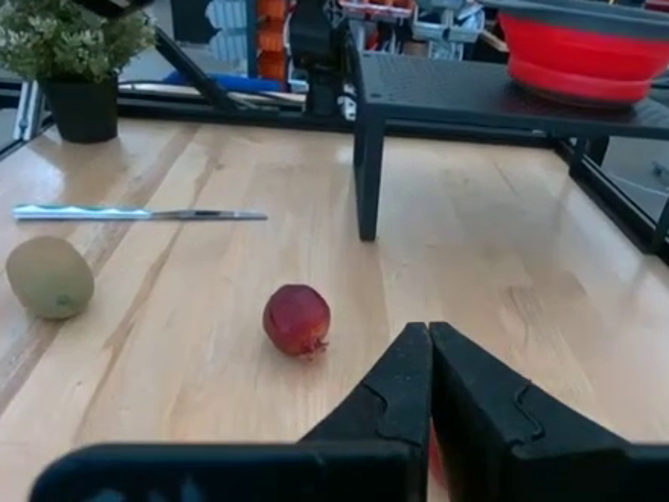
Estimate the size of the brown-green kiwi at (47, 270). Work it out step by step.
Real size ≈ 6.1 cm
Opposite edges: (32, 240), (70, 317)
Size in pixels = √((70 - 32)² + (317 - 240)²) = 86 px
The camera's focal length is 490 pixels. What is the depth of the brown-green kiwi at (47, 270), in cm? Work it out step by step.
Distance = focal length · real size / size in pixels = 490 · 6.1 / 86 = 34.8 cm
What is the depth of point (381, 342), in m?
0.368
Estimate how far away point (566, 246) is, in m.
0.519
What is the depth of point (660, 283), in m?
0.477
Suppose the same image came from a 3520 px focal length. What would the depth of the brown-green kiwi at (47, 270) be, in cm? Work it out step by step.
Distance = focal length · real size / size in pixels = 3520 · 6.1 / 86 = 249.7 cm
